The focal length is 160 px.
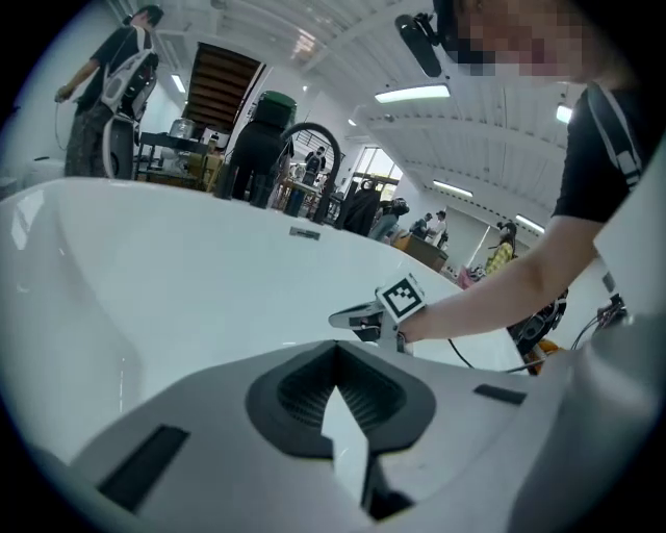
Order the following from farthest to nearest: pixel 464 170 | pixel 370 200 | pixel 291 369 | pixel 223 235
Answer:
pixel 464 170 → pixel 370 200 → pixel 223 235 → pixel 291 369

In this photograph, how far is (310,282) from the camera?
0.538m

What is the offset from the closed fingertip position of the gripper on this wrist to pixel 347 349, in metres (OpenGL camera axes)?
(0.001, -0.002, 0.015)

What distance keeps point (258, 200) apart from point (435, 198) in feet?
15.187

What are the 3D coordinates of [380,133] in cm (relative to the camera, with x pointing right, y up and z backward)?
(99.6, 272.8, -265.7)

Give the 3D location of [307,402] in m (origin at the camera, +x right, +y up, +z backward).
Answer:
(-0.015, -0.081, -0.074)

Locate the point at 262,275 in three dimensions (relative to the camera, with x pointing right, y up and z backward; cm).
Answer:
(-19.9, -3.2, -42.5)

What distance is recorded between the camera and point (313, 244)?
49.1 centimetres

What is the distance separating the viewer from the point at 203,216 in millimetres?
285

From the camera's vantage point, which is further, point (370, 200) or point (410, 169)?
point (410, 169)

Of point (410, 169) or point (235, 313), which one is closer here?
point (235, 313)

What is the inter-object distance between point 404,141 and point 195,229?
12.309ft

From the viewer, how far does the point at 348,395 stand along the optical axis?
0.296ft

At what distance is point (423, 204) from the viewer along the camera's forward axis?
3.779 m

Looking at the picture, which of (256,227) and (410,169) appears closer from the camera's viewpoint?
(256,227)

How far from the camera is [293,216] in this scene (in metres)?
0.441

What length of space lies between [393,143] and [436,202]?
1.901 m

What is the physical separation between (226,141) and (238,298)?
3322 millimetres

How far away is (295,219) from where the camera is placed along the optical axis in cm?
42.3

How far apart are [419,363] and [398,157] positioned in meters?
4.203

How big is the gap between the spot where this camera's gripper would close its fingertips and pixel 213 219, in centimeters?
37.3

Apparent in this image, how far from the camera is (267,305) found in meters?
0.464

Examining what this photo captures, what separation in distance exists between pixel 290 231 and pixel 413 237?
1758 mm

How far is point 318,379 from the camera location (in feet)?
0.276

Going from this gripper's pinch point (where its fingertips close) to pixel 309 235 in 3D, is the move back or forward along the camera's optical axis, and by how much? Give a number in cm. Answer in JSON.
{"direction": "forward", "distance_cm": 35.8}

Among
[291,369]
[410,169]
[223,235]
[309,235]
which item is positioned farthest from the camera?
[410,169]

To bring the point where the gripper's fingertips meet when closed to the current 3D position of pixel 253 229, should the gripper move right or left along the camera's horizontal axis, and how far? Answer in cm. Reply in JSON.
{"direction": "left", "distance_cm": 20.8}
